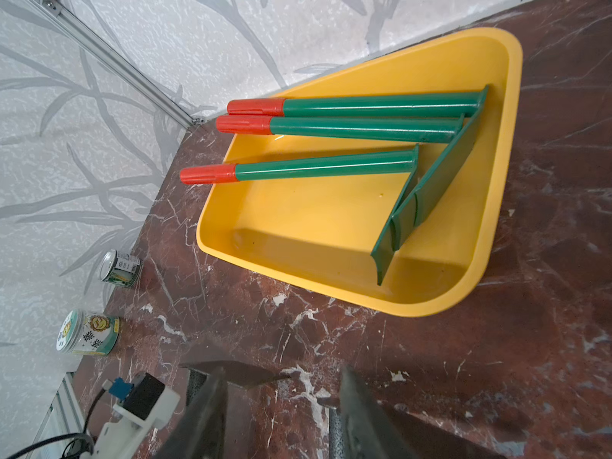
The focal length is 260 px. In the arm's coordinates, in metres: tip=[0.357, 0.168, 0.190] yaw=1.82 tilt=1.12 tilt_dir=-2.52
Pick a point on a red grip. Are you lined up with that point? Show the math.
Red grip: at (217, 173)
Going straight down, the gripper lands at: (411, 388)
Error right in the image: about -0.187 m
Error up in the image: about 0.256 m
Image right, in the arm's axes = (cos(yaw), sin(yaw)) = (cos(1.82), sin(1.82)) = (-0.247, 0.969)
Image up, in the arm's axes = (-sin(yaw), cos(yaw)) = (-0.969, -0.247)
Move = error right * image right + error up * image up = -0.187 * (-0.247, 0.969) + 0.256 * (-0.969, -0.247) = (-0.202, -0.244) m
Target = tip + move = (0.357, 0.168) + (-0.202, -0.244) = (0.155, -0.076) m
Length of the move = sqrt((-0.202)^2 + (-0.244)^2) = 0.317 m
Lined up (within 0.02 m)? 0.317 >= 0.02, so no
